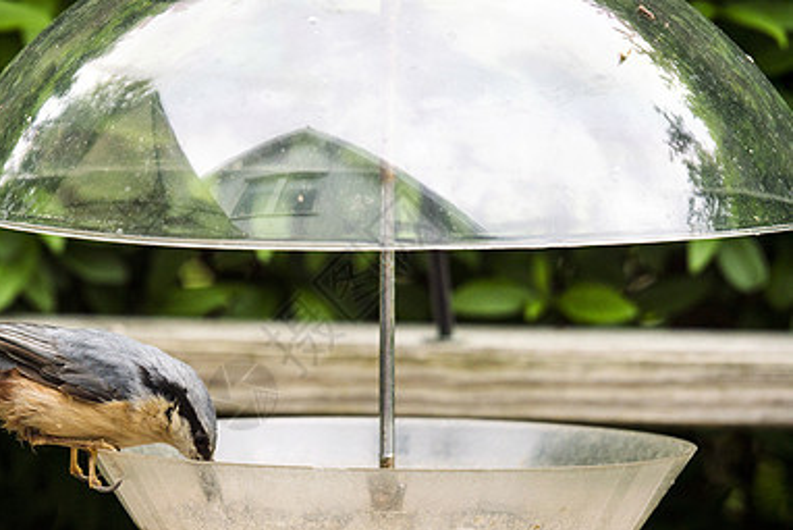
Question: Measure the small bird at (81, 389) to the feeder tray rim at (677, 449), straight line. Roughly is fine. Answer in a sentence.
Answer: The small bird at (81, 389) and the feeder tray rim at (677, 449) are 0.23 meters apart.

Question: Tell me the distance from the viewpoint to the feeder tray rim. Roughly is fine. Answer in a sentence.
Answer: The camera sees the feeder tray rim at a depth of 0.89 meters.

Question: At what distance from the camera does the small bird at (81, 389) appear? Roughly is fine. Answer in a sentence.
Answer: The small bird at (81, 389) lies at roughly 0.86 meters from the camera.

